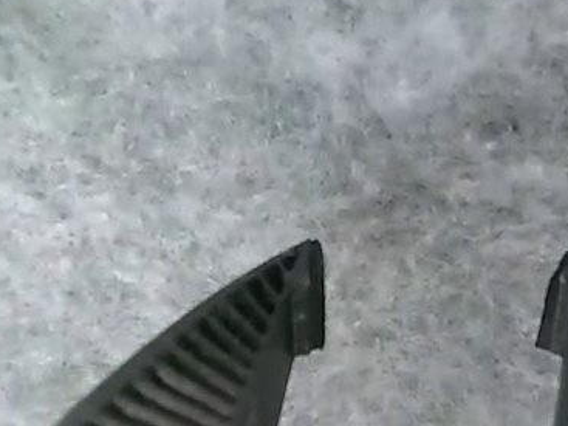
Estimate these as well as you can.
[request] Which one is farther, camera-wise: point (11,422) or point (562,58)?
[reply] Point (11,422)
[request] How far are point (8,59) and point (68,240) from each other? [mm]
[reply] 37 mm
[request] Depth to point (65,330), please. [mm]
[reply] 151 mm
[request] point (8,59) further than 300 mm from cam
[reply] Nope
[request] How far into the scene is point (466,251), counting from the camera? [mm]
[reply] 143 mm
[request] depth from camera for point (68,240)
[mm]
[reply] 147 mm
[request] i need the depth for point (71,388)
[mm]
[reply] 154 mm
[request] Report the point-to-point distance between point (65,330) and point (562,58). [mm]
[reply] 115 mm
